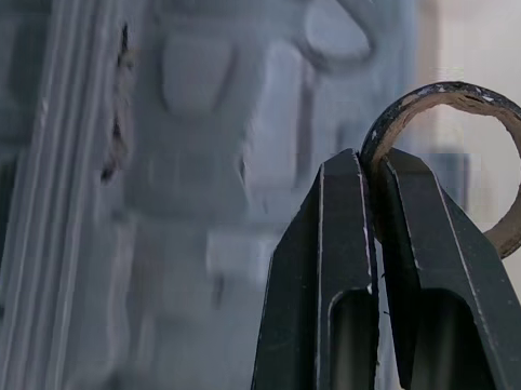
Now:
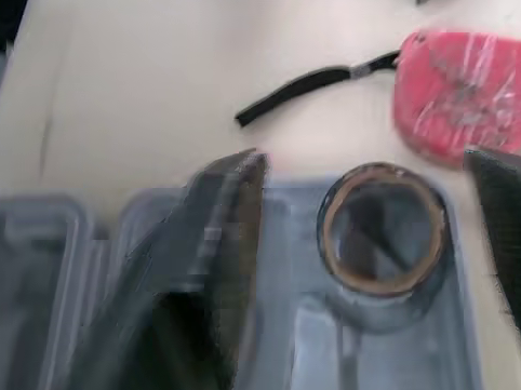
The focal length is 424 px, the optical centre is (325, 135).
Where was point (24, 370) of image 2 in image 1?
[25, 63]
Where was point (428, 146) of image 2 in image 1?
out of view
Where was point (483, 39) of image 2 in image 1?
out of view
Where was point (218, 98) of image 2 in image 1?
out of view
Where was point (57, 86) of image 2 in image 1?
out of view
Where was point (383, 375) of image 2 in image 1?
[333, 104]
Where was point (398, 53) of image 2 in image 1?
out of view
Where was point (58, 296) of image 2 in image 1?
out of view
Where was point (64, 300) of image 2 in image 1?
[63, 4]
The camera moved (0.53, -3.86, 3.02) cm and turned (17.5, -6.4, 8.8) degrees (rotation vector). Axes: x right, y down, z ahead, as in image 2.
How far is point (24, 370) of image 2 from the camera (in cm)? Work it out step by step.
Match in image 1: (25, 63)
Lens distortion: small
With the camera's turn undone = (25, 63) rotated by (-17.5, 6.4, -8.8) degrees = (91, 234)
Shift in y = 234 - 370 = -136 px
Pixels from centre = 234 - 135 = 99 px
Depth = (focal length × move down - pixels from centre × move ahead) / shift = (424 × (-3.86) - 99 × 3.02) / (-136) = (-1636.64 - 298.98) / (-136) = -1935.62 / (-136) = 14.2 cm
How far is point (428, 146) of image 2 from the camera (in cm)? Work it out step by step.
Match in image 1: out of view, so can't triangulate
Estimated depth ≈ 16.3 cm
